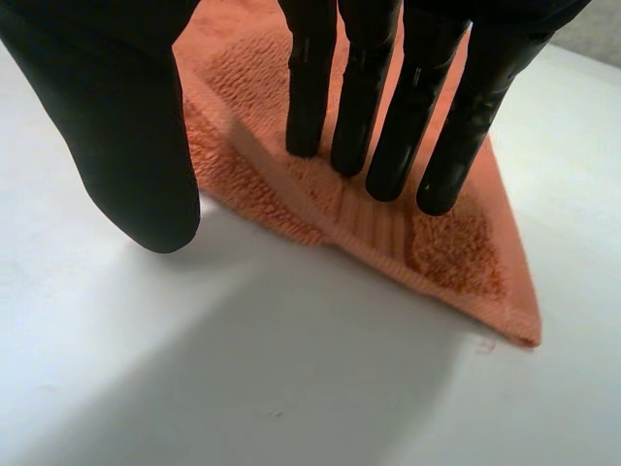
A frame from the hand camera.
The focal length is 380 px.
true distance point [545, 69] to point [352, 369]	18.9 inches.
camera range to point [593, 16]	20.8 inches.
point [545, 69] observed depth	18.7 inches.
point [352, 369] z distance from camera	7.5 inches.
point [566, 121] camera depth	15.2 inches.
